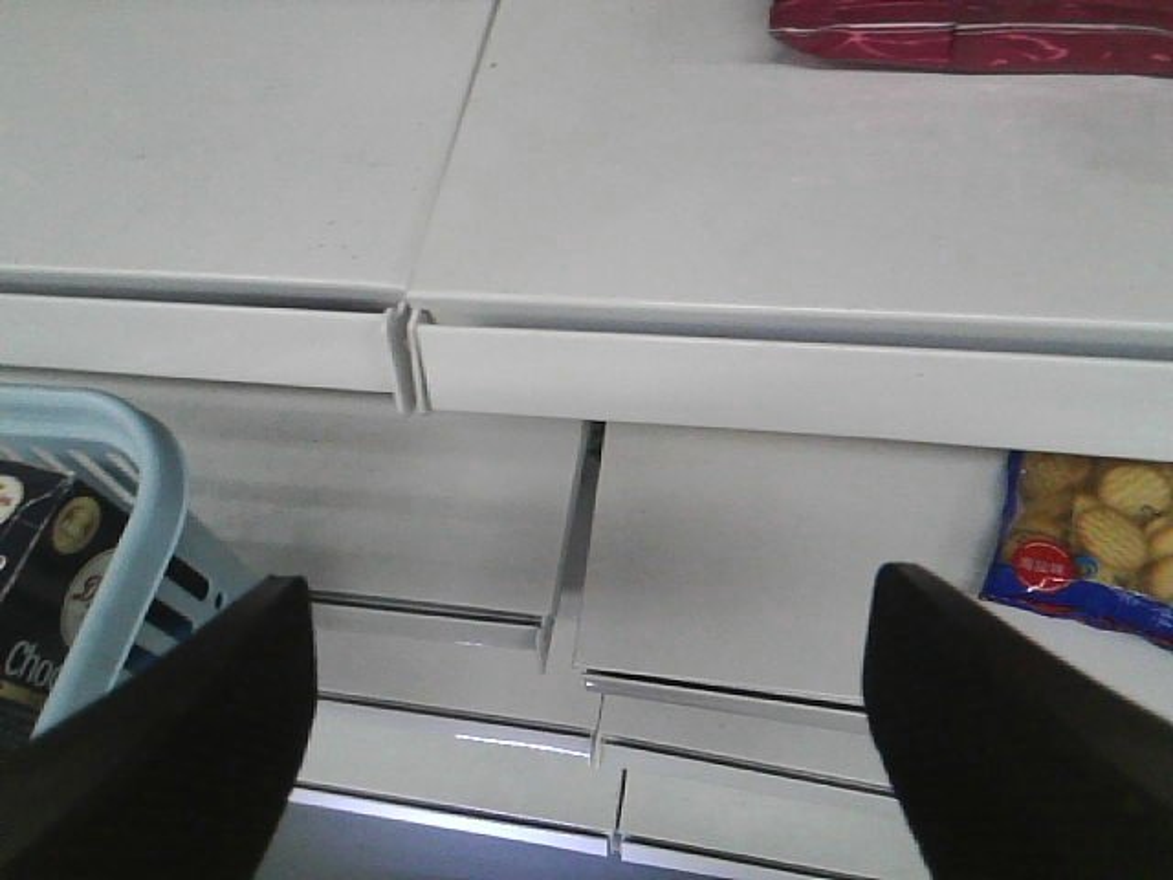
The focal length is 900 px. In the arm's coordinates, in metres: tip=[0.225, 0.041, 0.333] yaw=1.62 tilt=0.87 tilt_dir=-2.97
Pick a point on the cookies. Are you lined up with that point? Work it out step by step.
Cookies: pixel (46, 552)
Going straight down, the gripper lands at: (629, 722)
Error right in the image ≈ -0.194 m
Error up in the image ≈ 0.068 m
Image right, in the arm's axes = (cos(yaw), sin(yaw)) = (cos(1.62), sin(1.62)) = (-0.049, 0.999)
Image up, in the arm's axes = (-sin(yaw), cos(yaw)) = (-0.999, -0.049)
Move = error right * image right + error up * image up = -0.194 * (-0.049, 0.999) + 0.068 * (-0.999, -0.049) = (-0.058, -0.197) m
Target = tip + move = (0.225, 0.041) + (-0.058, -0.197) = (0.167, -0.156) m
Length of the move = sqrt((-0.058)^2 + (-0.197)^2) = 0.205 m
Lined up (within 0.02 m)? 0.205 >= 0.02, so no
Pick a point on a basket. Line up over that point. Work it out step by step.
Basket: pixel (149, 497)
Going straight down, the gripper lands at: (629, 722)
Error right in the image ≈ -0.160 m
Error up in the image ≈ 0.083 m
Image right, in the arm's axes = (cos(yaw), sin(yaw)) = (cos(1.62), sin(1.62)) = (-0.049, 0.999)
Image up, in the arm's axes = (-sin(yaw), cos(yaw)) = (-0.999, -0.049)
Move = error right * image right + error up * image up = -0.160 * (-0.049, 0.999) + 0.083 * (-0.999, -0.049) = (-0.075, -0.164) m
Target = tip + move = (0.225, 0.041) + (-0.075, -0.164) = (0.150, -0.123) m
Length of the move = sqrt((-0.075)^2 + (-0.164)^2) = 0.180 m
Already lined up (within 0.02 m)? 0.180 >= 0.02, so no
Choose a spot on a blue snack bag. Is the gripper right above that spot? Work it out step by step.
Blue snack bag: pixel (1091, 539)
Going straight down, the gripper lands at: (629, 722)
Error right in the image ≈ 0.214 m
Error up in the image ≈ 0.133 m
Image right, in the arm's axes = (cos(yaw), sin(yaw)) = (cos(1.62), sin(1.62)) = (-0.049, 0.999)
Image up, in the arm's axes = (-sin(yaw), cos(yaw)) = (-0.999, -0.049)
Move = error right * image right + error up * image up = 0.214 * (-0.049, 0.999) + 0.133 * (-0.999, -0.049) = (-0.143, 0.207) m
Target = tip + move = (0.225, 0.041) + (-0.143, 0.207) = (0.082, 0.248) m
Length of the move = sqrt((-0.143)^2 + 0.207^2) = 0.252 m
Lined up (within 0.02 m)? 0.252 >= 0.02, so no
